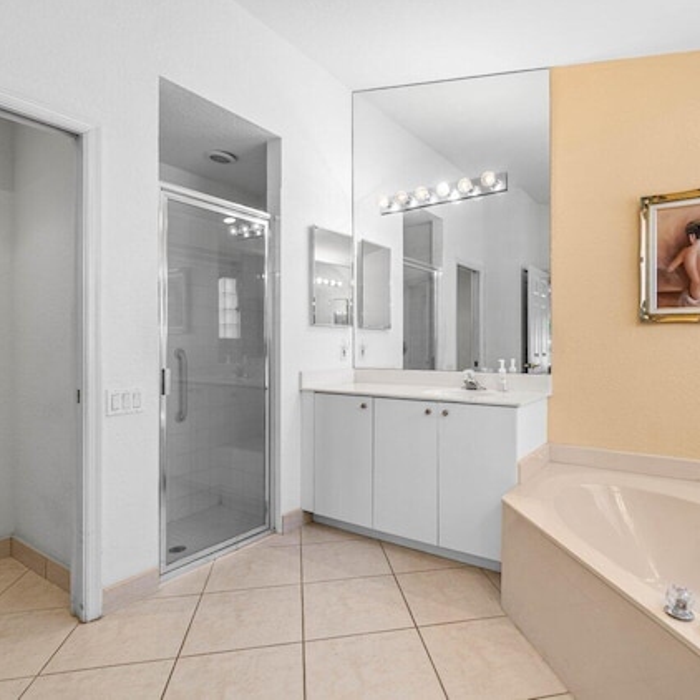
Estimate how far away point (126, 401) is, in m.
1.982
